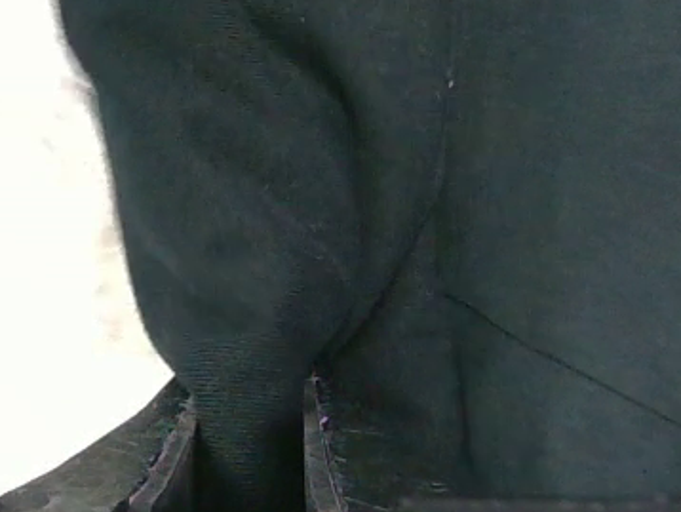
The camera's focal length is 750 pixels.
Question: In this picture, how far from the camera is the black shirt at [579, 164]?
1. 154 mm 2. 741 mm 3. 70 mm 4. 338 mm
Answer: 1

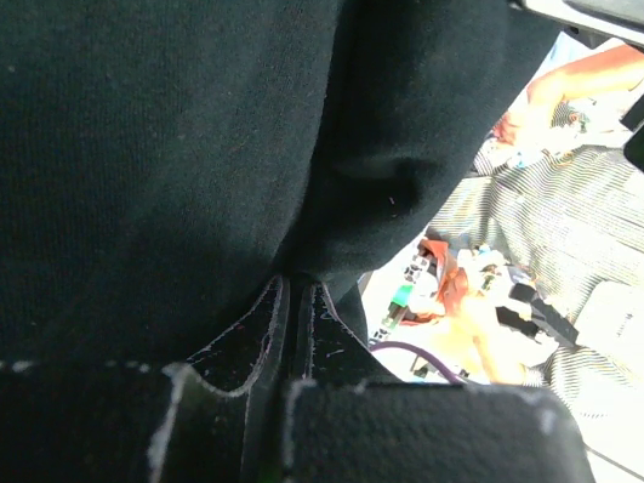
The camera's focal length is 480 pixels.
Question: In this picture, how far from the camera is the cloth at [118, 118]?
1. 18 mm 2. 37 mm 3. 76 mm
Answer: 3

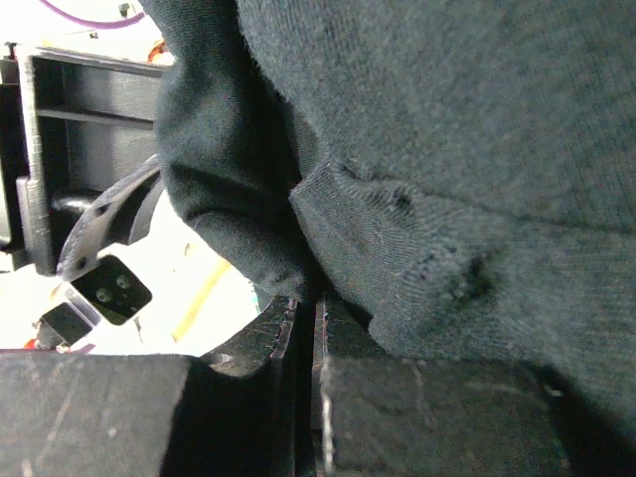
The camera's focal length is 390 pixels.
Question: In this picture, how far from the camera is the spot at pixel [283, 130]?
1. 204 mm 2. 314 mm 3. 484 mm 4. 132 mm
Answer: 4

